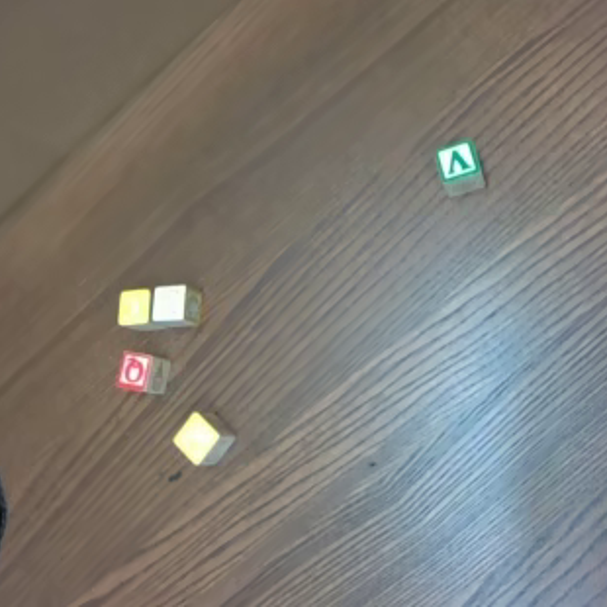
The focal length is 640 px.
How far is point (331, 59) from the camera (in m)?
0.577
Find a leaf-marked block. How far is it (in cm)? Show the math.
Pixel: (461, 173)
Edges: (452, 146), (467, 190)
Apparent size = √((467 - 452)² + (190 - 146)²) = 46 px
Real size ≈ 3.5 cm
Distance = focal length × real size / apparent size = 640 × 3.5 / 46 = 48.7 cm
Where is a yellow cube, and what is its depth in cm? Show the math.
Pixel: (204, 439)
Edges: (186, 420), (222, 456)
Apparent size = √((222 - 186)² + (456 - 420)²) = 51 px
Real size ≈ 4.0 cm
Distance = focal length × real size / apparent size = 640 × 4.0 / 51 = 50.2 cm
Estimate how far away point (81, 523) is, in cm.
54.5
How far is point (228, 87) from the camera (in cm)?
61.4
